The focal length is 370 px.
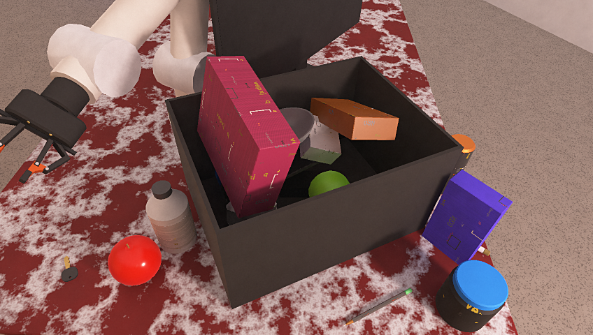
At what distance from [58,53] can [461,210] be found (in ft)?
2.40

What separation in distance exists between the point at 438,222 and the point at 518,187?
1.27 m

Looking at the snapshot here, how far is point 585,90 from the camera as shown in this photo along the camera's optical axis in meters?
2.27

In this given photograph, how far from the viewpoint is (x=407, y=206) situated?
2.101 ft

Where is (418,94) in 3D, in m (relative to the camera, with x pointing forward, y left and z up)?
(1.064, -0.348, 0.209)

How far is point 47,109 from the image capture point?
0.59m

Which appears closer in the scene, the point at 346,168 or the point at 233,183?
the point at 233,183

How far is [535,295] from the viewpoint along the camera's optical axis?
1334mm

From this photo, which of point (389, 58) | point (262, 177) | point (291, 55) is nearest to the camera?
point (262, 177)

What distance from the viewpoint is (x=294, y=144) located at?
1.616 feet

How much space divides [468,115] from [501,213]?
1.66m

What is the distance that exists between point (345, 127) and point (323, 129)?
97 mm

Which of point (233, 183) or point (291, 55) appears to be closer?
point (233, 183)

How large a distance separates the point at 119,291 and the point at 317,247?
343 millimetres

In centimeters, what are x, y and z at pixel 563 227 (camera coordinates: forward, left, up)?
(154.6, -110.8, -25.1)

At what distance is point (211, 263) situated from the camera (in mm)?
671

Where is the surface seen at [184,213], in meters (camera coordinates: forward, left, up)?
(0.626, 0.189, -0.078)

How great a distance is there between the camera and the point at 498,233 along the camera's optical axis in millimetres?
1515

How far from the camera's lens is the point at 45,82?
6.946 ft

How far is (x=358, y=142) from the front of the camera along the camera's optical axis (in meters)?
0.87

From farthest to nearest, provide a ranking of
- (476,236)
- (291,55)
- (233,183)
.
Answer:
(291,55) → (476,236) → (233,183)

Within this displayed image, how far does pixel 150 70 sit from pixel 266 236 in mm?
803
